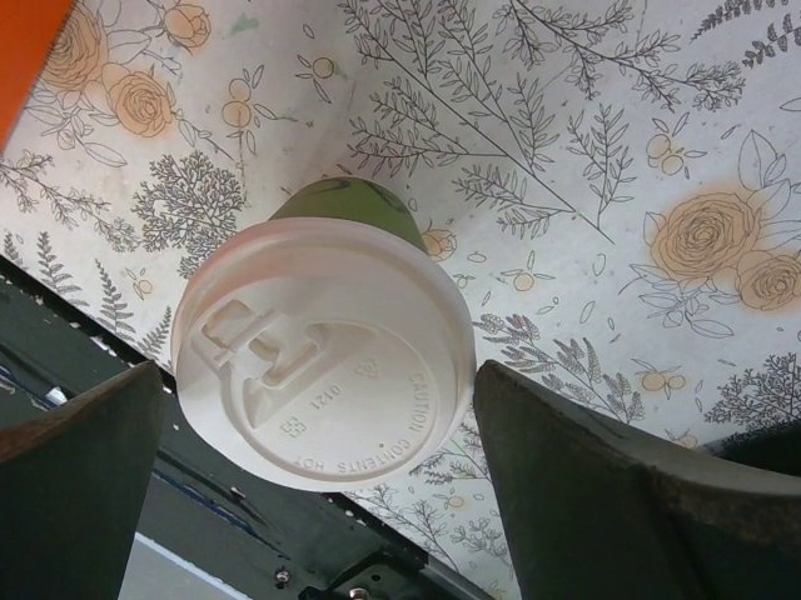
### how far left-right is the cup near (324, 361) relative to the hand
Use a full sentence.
I need to move sideways to line up with the cup near (324, 361), and the move is 0.002m to the right.

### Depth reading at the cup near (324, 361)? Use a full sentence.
The distance between the lens and the cup near (324, 361) is 0.146m.

